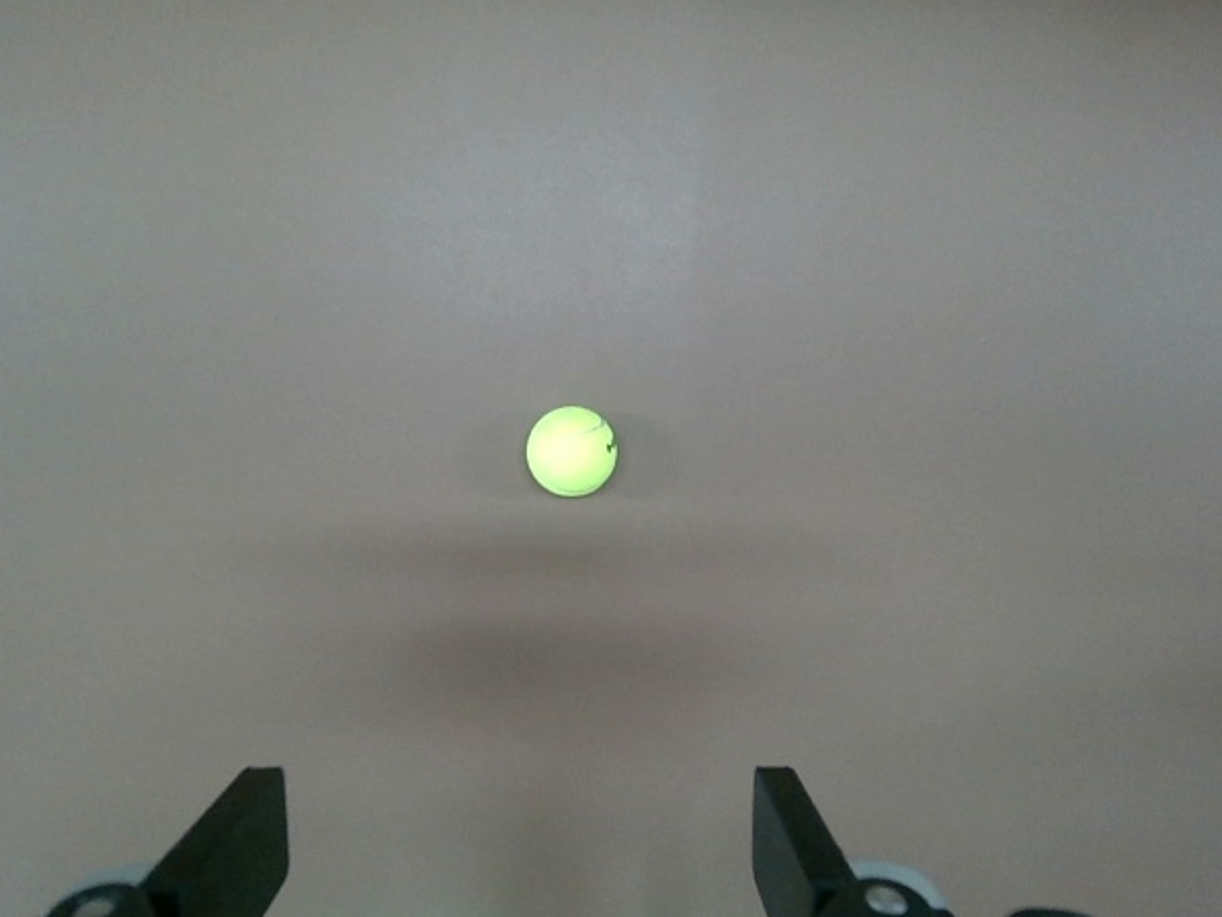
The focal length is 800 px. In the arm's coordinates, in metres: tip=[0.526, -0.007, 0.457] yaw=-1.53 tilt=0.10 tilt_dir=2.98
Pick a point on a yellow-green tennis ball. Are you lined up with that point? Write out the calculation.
Yellow-green tennis ball: at (573, 440)
Spot straight below the gripper: (569, 462)
Offset right in the picture ≈ 0.004 m
Offset up in the picture ≈ 0.015 m
Picture right, in the arm's axes = (cos(yaw), sin(yaw)) = (cos(-1.53), sin(-1.53)) = (0.041, -0.999)
Picture up, in the arm's axes = (-sin(yaw), cos(yaw)) = (0.999, 0.041)
Move = offset right · picture right + offset up · picture up = 0.004 · (0.041, -0.999) + 0.015 · (0.999, 0.041) = (0.015, -0.003) m
Target = tip + move = (0.526, -0.007) + (0.015, -0.003) = (0.541, -0.010) m
Length of the move = √(0.015² + (-0.003)²) = 0.015 m
Lined up (within 0.02 m)? 0.015 < 0.02, so yes
